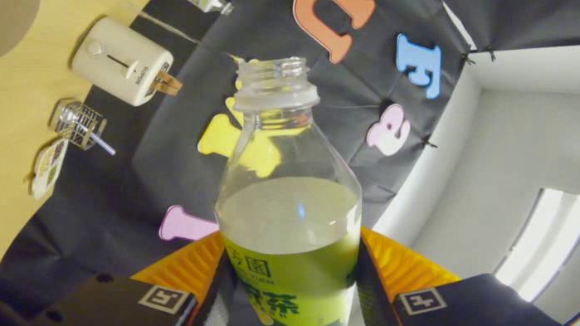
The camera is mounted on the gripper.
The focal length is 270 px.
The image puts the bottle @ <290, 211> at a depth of 4 inches.
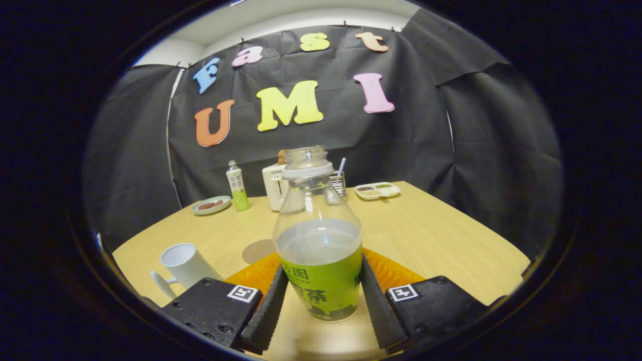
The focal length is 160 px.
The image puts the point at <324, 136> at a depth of 29 inches.
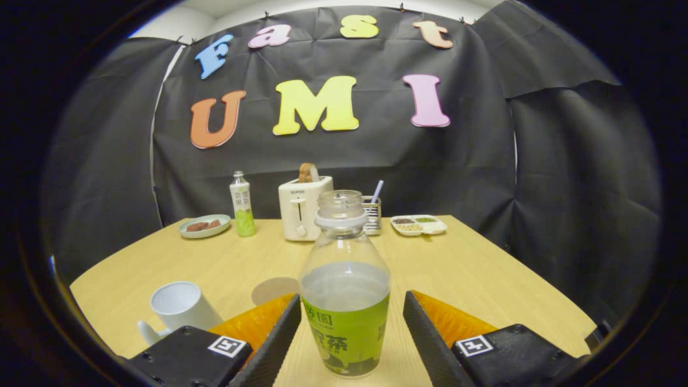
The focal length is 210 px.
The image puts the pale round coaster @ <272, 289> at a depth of 12 inches.
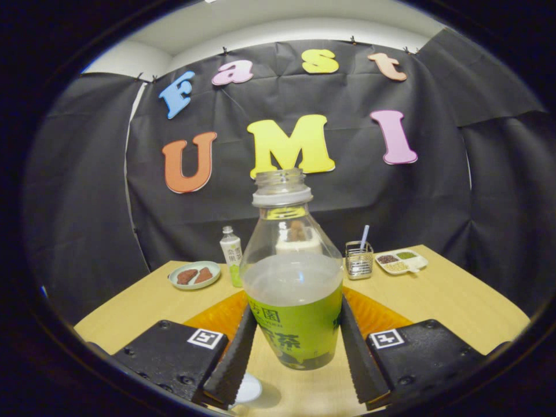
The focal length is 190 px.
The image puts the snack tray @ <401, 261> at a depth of 19 inches.
